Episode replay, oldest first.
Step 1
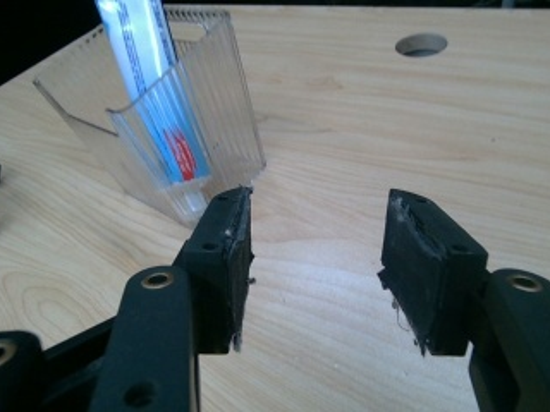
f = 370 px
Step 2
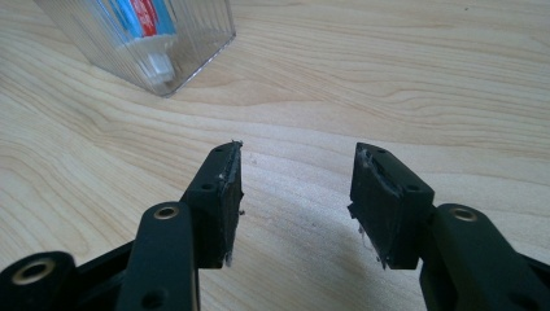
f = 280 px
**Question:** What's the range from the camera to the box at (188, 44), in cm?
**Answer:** 18.2

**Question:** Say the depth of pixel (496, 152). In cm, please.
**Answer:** 13.4

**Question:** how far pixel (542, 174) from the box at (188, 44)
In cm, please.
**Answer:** 20.1

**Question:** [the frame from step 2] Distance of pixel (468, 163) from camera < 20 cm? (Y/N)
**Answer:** Y

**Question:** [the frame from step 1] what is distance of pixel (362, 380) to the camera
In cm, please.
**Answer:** 17.7

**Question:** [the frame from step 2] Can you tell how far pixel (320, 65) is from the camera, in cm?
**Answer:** 18.6

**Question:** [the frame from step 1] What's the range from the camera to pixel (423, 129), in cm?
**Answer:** 28.3

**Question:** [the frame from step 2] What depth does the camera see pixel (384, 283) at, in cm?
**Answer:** 11.1

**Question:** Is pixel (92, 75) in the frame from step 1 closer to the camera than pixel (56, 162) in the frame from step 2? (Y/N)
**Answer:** N

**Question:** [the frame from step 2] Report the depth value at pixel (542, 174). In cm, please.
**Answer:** 12.5

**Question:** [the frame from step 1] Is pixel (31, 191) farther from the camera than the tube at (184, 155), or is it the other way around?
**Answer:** pixel (31, 191)

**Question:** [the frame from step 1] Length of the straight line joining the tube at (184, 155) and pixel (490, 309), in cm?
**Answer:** 19.1

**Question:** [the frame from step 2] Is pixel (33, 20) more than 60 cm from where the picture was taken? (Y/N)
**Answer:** N

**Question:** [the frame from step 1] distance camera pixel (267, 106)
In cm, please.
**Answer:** 35.3

